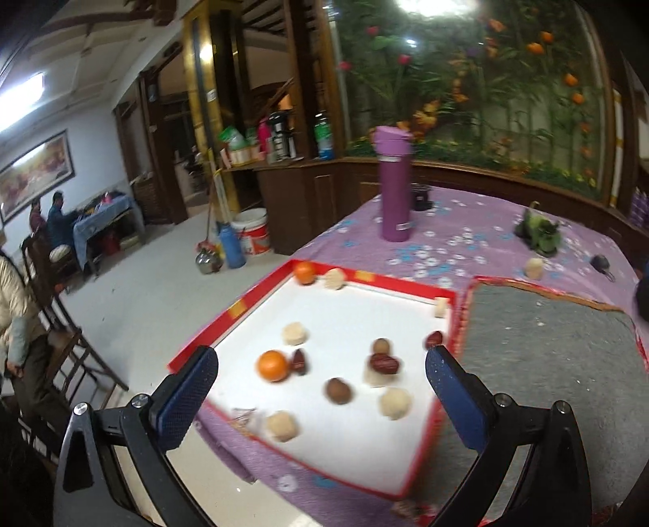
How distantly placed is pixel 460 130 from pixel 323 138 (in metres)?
0.848

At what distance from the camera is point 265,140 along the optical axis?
1.781 m

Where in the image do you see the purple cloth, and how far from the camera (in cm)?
[445, 243], 44.9 cm

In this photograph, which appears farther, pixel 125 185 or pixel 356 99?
pixel 125 185

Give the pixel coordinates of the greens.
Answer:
[539, 233]

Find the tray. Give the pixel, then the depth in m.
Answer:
(259, 298), 0.346 m

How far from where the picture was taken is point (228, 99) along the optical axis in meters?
1.645

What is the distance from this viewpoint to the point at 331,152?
147.1 cm

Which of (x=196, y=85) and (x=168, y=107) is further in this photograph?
(x=168, y=107)

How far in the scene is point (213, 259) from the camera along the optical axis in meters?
1.910

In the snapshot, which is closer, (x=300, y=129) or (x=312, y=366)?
(x=312, y=366)

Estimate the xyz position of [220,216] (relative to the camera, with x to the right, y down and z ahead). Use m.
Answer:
(-0.942, -0.536, 2.158)

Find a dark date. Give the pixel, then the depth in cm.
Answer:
(299, 361), 23.8 cm

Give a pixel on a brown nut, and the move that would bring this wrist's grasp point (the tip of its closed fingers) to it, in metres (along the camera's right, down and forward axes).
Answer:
(338,390), offset (0.015, 0.067, 0.071)

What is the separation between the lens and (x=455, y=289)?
1.101ft

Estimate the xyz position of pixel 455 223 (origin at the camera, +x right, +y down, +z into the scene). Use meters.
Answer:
(0.315, -0.119, 0.520)

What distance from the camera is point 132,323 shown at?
58.20 inches

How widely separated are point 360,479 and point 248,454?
104mm

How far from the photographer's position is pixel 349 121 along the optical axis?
1.383 meters

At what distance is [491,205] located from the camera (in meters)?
0.597

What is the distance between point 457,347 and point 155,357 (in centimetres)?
156.2

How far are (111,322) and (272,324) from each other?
82.15 inches

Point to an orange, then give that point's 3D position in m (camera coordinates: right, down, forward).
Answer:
[272, 365], at (-0.046, 0.087, 0.224)
